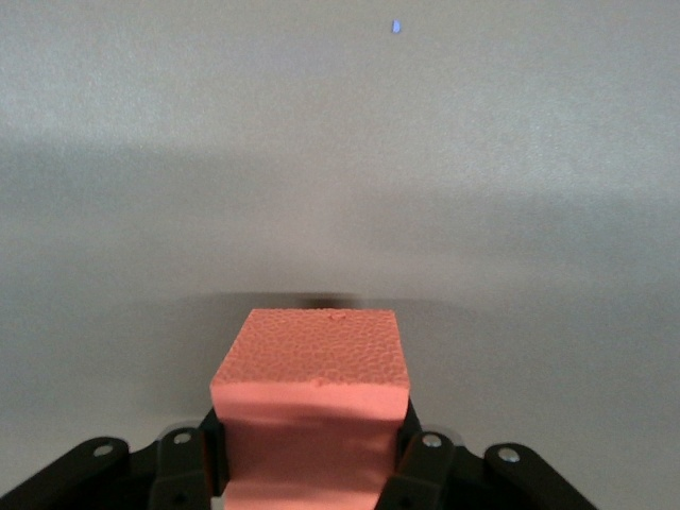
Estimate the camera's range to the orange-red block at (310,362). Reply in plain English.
The camera sees the orange-red block at (310,362) at a depth of 12.8 centimetres.
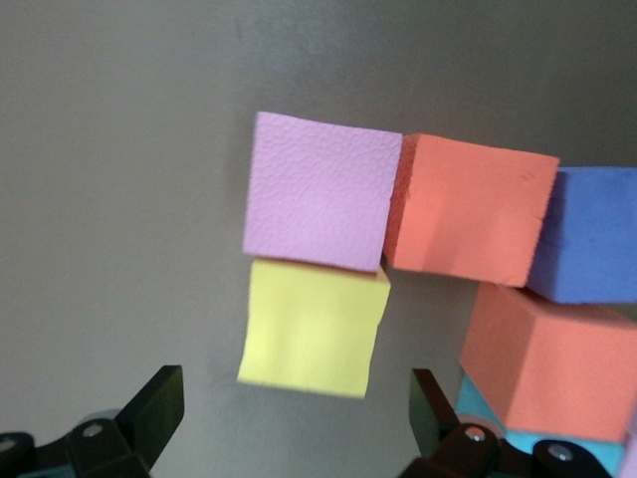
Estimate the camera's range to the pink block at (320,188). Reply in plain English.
The camera sees the pink block at (320,188) at a depth of 16.1 centimetres.
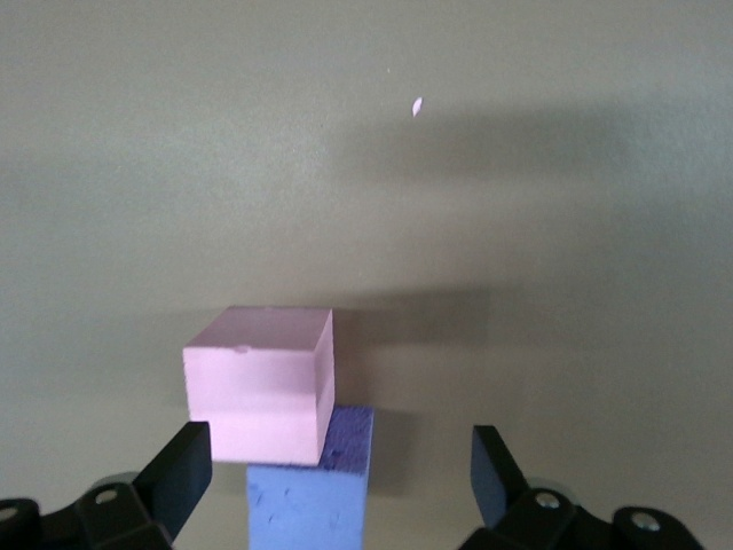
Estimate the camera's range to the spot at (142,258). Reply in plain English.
The camera sees the spot at (142,258) at a depth of 25.4 centimetres.
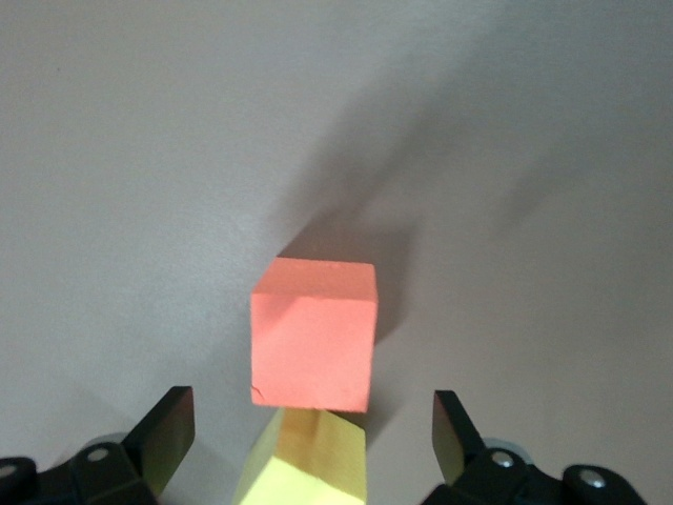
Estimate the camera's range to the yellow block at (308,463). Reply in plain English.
The camera sees the yellow block at (308,463) at a depth of 22.8 centimetres.
